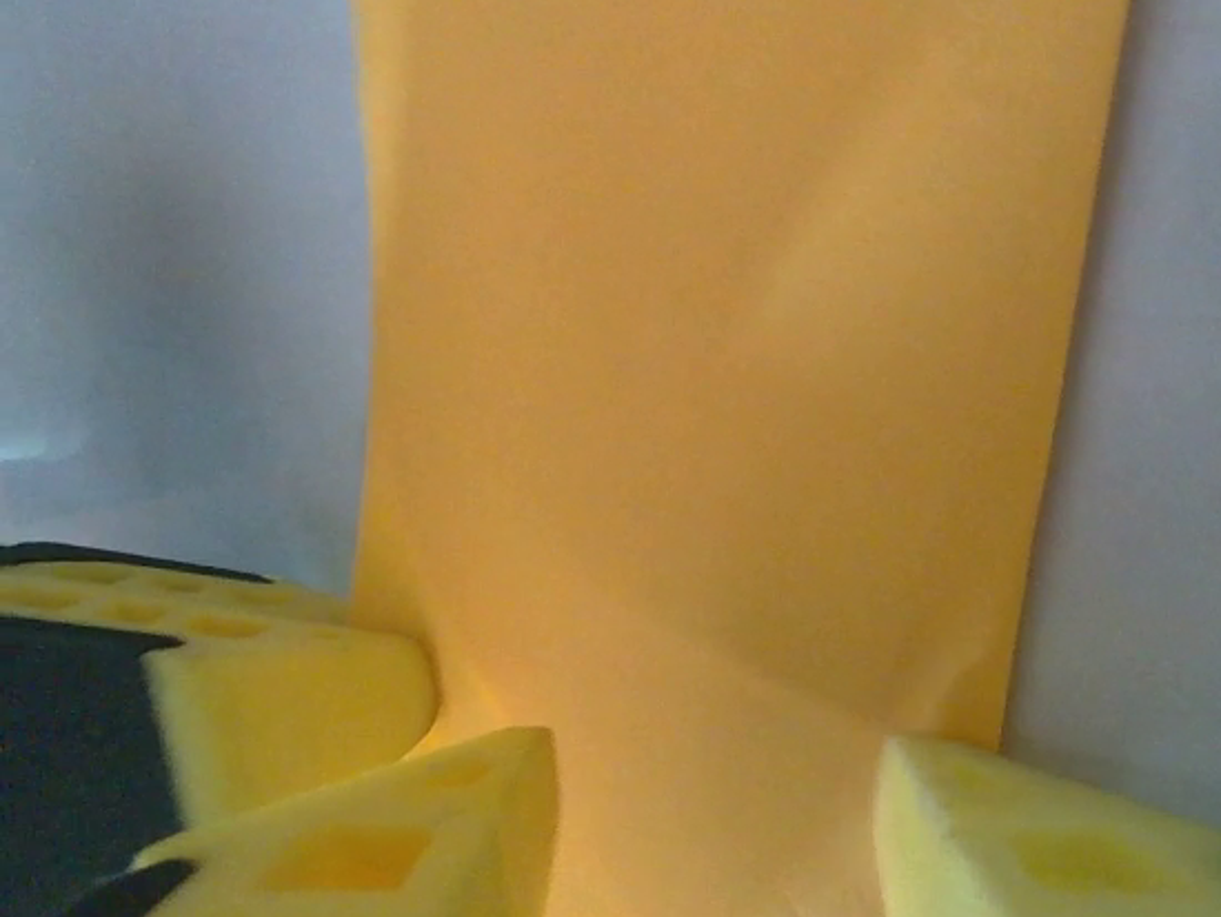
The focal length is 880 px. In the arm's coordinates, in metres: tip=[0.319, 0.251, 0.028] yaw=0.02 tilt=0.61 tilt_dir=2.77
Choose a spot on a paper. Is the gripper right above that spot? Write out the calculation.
Paper: at (733, 305)
Where the gripper would land: (783, 713)
Error right in the image ≈ -0.007 m
Error up in the image ≈ 0.049 m
Image right, in the arm's axes = (cos(yaw), sin(yaw)) = (cos(0.02), sin(0.02)) = (1.000, 0.020)
Image up, in the arm's axes = (-sin(yaw), cos(yaw)) = (-0.020, 1.000)
Move = error right × image right + error up × image up = -0.007 × (1.000, 0.020) + 0.049 × (-0.020, 1.000) = (-0.008, 0.049) m
New position = tip + move = (0.319, 0.251) + (-0.008, 0.049) = (0.311, 0.300) m
Length of the move = √((-0.008)² + 0.049²) = 0.050 m
Lined up (within 0.02 m)? 0.050 ≥ 0.02, so no
